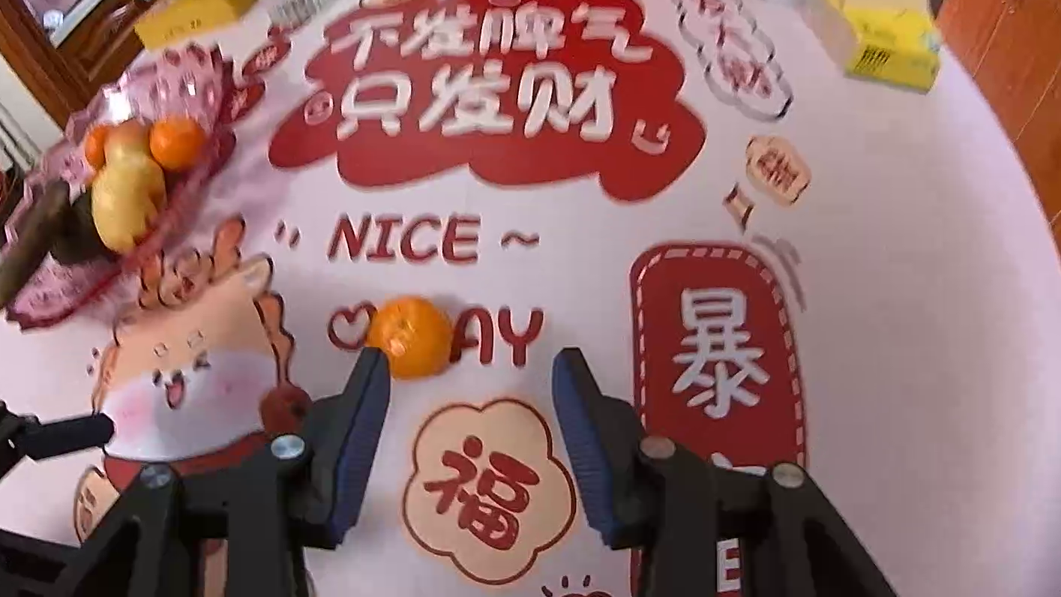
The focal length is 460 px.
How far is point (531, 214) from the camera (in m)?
0.265
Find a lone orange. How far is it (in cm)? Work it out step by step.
Location: (410, 337)
Edges: (384, 303), (442, 371)
Size in pixels = √((442 - 384)² + (371 - 303)²) = 89 px
Actual size ≈ 4.2 cm
Distance = focal length × actual size / size in pixels = 460 × 4.2 / 89 = 21.7 cm
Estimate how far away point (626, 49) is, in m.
0.337
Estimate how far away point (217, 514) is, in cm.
6.1
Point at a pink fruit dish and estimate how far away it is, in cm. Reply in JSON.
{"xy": [169, 84], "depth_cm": 34.0}
